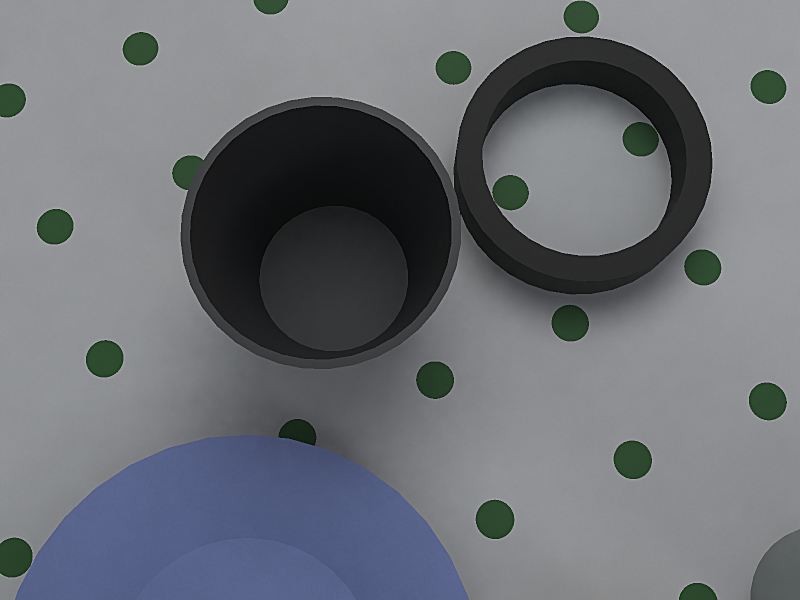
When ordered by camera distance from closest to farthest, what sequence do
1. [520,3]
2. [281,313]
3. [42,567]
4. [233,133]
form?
[233,133] < [42,567] < [281,313] < [520,3]

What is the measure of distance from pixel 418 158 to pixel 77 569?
19.0cm

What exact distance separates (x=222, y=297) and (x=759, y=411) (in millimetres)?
206

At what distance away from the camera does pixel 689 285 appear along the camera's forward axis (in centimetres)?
43.6

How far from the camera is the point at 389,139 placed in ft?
1.237

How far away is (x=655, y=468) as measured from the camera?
422mm

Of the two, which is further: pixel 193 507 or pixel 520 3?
pixel 520 3

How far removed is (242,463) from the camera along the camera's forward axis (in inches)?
16.11

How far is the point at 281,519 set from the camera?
411 millimetres

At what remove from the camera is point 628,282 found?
432 millimetres

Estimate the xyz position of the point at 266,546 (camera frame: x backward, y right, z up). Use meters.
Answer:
(-0.413, -0.049, -0.090)

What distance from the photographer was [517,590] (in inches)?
16.29

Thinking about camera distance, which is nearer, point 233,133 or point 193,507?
point 233,133

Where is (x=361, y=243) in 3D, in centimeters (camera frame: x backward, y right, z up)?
(-43.5, -1.5, 2.2)

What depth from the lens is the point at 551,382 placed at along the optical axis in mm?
428

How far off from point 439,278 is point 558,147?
0.110 meters

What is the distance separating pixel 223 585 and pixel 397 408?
9.0cm
